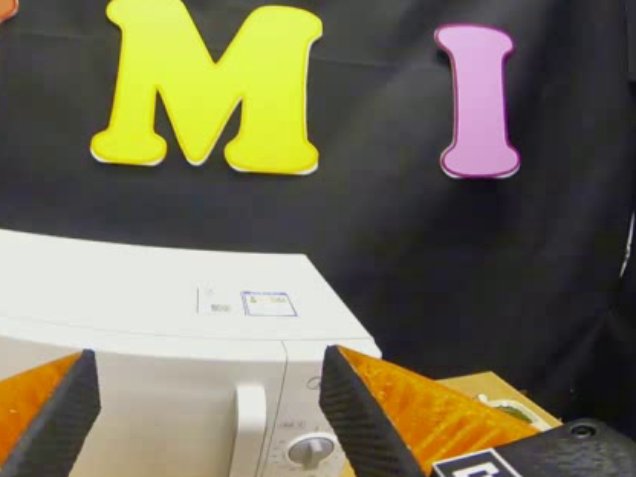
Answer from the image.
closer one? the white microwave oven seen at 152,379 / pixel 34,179 It's the white microwave oven seen at 152,379.
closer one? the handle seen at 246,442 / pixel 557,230 It's the handle seen at 246,442.
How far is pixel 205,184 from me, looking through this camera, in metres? Roughly 0.690 metres from the viewpoint.
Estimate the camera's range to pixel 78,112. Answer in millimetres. About 610 millimetres.
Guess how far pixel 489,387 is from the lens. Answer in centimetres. It's 71.1 centimetres away.
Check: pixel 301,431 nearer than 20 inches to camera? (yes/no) yes
